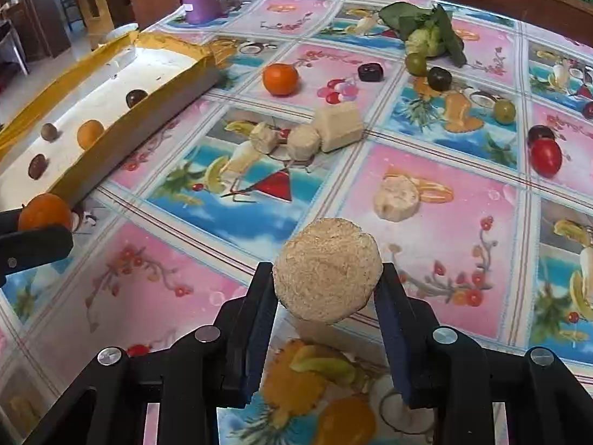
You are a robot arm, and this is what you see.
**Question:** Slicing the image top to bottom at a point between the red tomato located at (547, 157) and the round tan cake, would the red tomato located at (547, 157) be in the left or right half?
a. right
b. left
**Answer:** a

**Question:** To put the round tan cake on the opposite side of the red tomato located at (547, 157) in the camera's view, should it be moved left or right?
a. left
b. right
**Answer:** b

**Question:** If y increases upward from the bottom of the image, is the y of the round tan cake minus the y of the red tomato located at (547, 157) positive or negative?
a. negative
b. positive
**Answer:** a

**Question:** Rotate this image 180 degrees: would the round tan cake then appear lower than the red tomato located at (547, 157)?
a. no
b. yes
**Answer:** a

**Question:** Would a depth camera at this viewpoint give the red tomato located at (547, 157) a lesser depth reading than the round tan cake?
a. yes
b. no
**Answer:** b

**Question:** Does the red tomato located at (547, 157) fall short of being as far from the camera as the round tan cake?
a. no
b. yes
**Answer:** a

